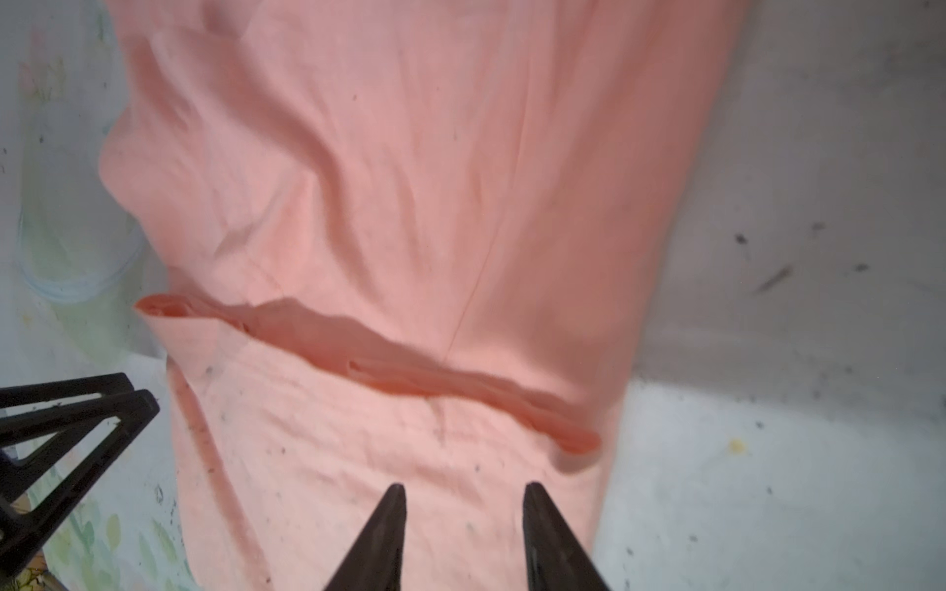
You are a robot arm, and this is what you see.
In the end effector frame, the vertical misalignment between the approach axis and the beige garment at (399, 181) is 7.1 cm up.
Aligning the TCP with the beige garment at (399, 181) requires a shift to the left.
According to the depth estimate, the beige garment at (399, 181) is 13.1 cm from the camera.
